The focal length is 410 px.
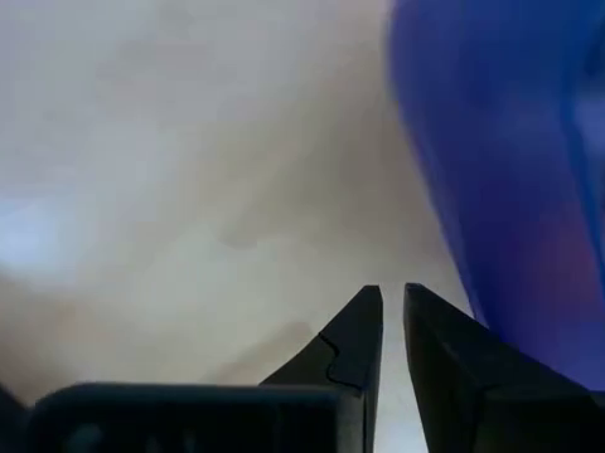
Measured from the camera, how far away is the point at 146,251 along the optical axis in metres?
0.135

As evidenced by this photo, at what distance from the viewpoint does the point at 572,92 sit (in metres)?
0.105

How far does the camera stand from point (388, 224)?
12.6 cm

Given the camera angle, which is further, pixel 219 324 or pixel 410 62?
pixel 219 324

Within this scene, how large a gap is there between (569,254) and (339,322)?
0.284 feet

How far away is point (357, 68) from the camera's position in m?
0.113

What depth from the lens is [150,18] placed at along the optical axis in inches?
4.50

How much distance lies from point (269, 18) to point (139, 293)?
0.095 meters

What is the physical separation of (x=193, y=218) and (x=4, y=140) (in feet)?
0.192

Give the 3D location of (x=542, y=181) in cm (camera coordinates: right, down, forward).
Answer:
(7.1, -1.3, 11.5)

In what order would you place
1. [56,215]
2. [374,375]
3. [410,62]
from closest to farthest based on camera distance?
[374,375] → [410,62] → [56,215]

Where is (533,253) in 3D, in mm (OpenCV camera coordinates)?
(72, 8, 121)

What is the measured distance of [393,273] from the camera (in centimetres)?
13.1

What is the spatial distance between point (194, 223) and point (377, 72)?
0.071 m

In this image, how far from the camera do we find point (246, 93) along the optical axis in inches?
4.64

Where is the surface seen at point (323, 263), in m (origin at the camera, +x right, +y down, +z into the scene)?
(0.007, 0.012, 0.132)

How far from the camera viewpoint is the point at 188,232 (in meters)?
0.132

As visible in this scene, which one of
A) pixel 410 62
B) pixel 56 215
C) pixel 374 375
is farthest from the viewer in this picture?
pixel 56 215

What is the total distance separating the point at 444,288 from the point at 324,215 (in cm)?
4.6

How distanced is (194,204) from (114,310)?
0.158 feet

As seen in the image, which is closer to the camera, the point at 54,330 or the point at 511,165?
the point at 511,165

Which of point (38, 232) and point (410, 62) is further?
point (38, 232)

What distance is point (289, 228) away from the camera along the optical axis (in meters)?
0.129
